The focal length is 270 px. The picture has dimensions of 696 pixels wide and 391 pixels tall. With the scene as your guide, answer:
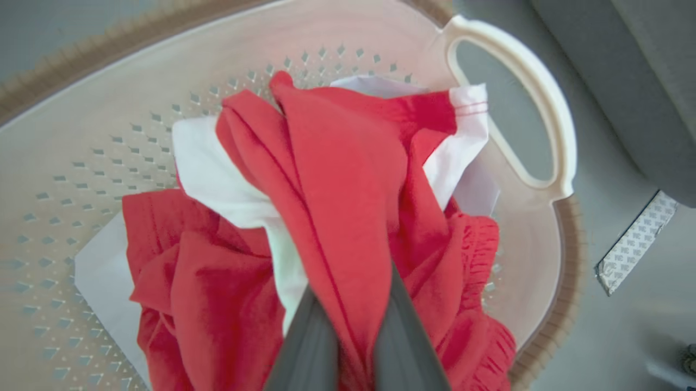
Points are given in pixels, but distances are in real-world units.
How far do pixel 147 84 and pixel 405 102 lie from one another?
0.484ft

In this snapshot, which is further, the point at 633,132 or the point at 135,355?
the point at 633,132

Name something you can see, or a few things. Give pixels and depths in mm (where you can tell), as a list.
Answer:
- flat plain white sheet (100,271): 163 mm
- smooth white loop handle (544,87): 125 mm
- clothing (337,163)

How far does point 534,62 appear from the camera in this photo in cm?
12.4

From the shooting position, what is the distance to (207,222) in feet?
0.553

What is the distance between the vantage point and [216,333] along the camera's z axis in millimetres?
114

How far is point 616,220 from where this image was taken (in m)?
0.328

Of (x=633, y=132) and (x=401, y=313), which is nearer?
(x=401, y=313)

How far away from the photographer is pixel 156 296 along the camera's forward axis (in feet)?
0.450

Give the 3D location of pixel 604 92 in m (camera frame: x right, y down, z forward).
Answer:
(0.290, -0.131, 0.286)

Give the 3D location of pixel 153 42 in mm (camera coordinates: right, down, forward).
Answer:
(-90, -77, 117)

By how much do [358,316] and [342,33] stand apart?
0.168 m

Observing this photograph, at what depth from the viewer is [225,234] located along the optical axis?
15.1 centimetres

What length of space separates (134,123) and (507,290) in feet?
0.789

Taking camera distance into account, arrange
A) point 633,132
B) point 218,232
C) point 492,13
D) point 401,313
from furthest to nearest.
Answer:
point 492,13, point 633,132, point 218,232, point 401,313

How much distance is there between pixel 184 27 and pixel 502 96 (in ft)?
1.129

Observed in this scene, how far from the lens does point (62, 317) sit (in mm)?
143

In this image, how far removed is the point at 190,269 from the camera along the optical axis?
0.128 meters
